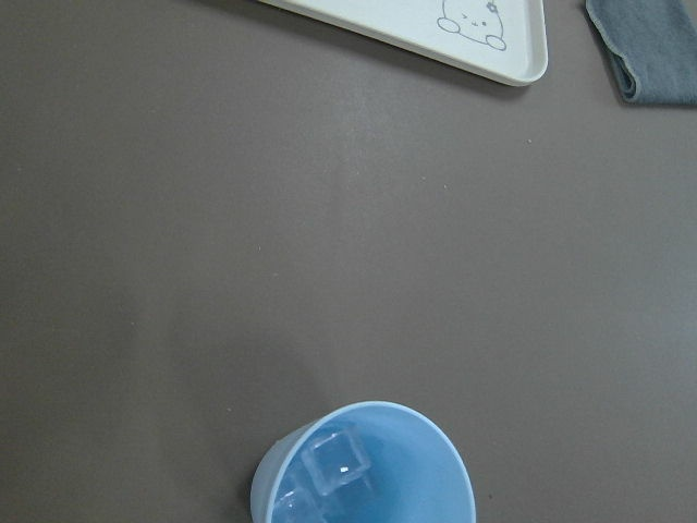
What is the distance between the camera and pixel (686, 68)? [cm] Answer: 45.6 centimetres
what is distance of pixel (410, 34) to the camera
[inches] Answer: 13.9 inches
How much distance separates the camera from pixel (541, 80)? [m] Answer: 0.392 metres
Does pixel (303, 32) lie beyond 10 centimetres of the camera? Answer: Yes
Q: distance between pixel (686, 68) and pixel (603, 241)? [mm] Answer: 222 millimetres
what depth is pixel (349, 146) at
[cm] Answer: 30.9 centimetres
